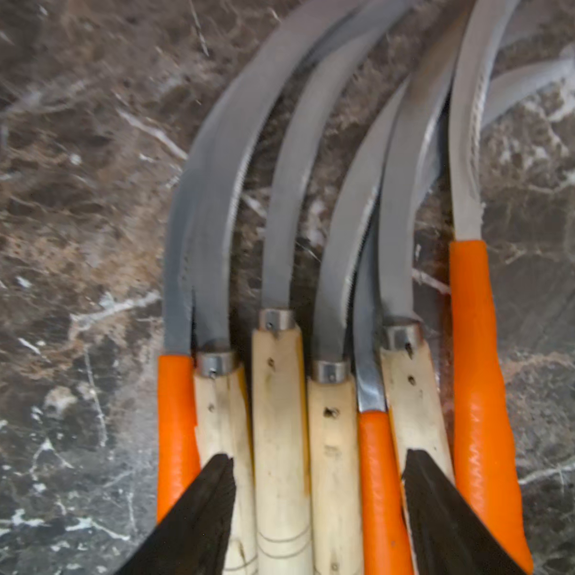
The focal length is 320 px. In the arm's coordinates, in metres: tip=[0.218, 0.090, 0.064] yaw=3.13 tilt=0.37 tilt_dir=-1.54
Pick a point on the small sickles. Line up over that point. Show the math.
Small sickles: pixel (279, 423)
Spot straight below the gripper: (323, 410)
Offset right in the image ≈ -0.017 m
Offset up in the image ≈ -0.003 m
Image right, in the arm's axes = (cos(yaw), sin(yaw)) = (cos(3.13), sin(3.13)) = (-1.000, 0.012)
Image up, in the arm's axes = (-sin(yaw), cos(yaw)) = (-0.012, -1.000)
Move = offset right × image right + offset up × image up = -0.017 × (-1.000, 0.012) + (-0.003) × (-0.012, -1.000) = (0.017, 0.003) m
New position = tip + move = (0.218, 0.090) + (0.017, 0.003) = (0.235, 0.093) m
Length of the move = √(0.017² + 0.003²) = 0.017 m
Lined up already (within 0.02 m)? 0.017 < 0.02, so yes
